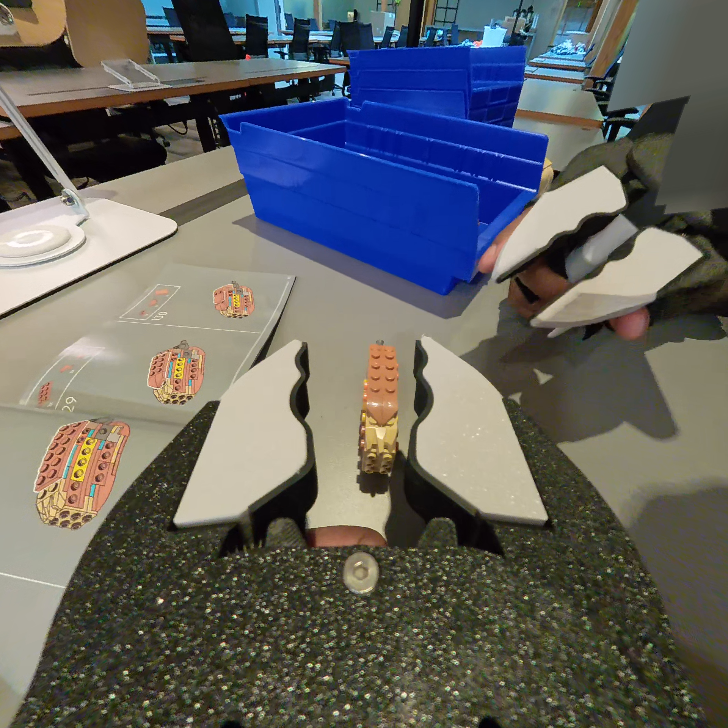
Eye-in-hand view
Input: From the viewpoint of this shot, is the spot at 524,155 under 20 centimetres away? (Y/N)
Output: N
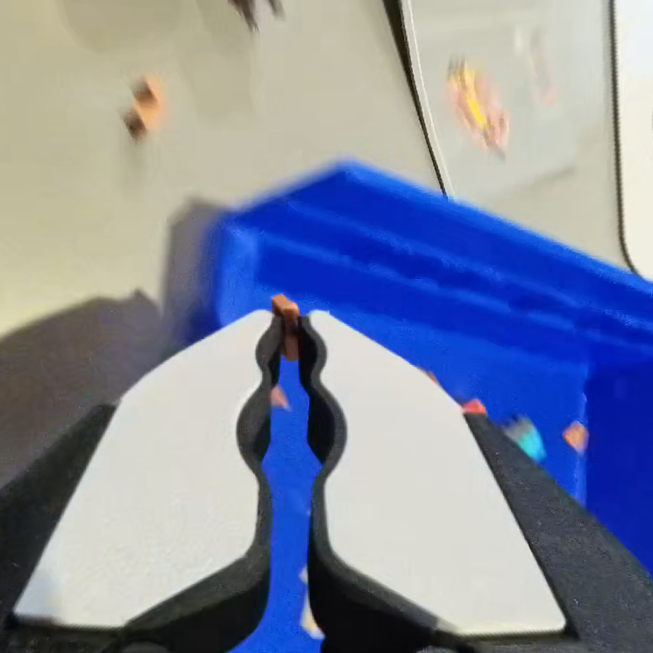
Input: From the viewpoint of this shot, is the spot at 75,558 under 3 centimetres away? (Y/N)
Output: N
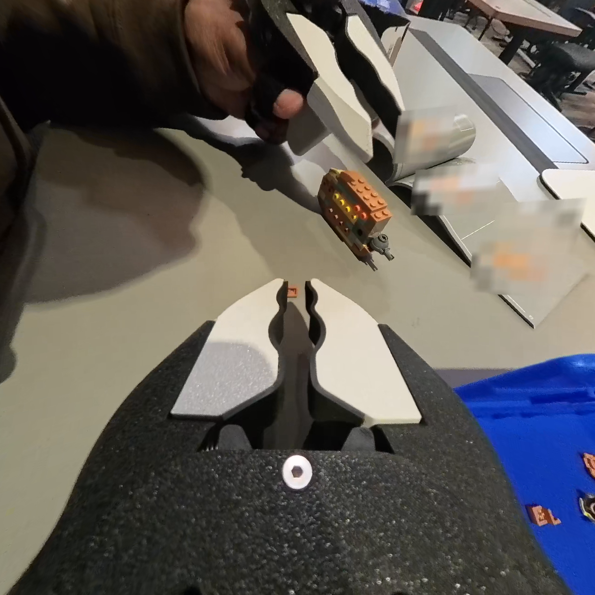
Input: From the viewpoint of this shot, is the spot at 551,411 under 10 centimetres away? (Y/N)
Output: N
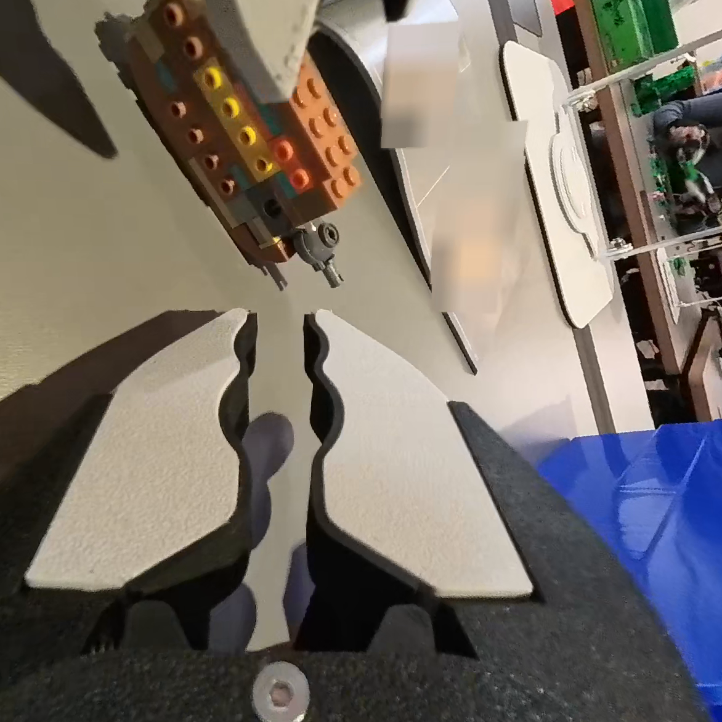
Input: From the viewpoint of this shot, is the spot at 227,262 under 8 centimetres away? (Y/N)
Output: N
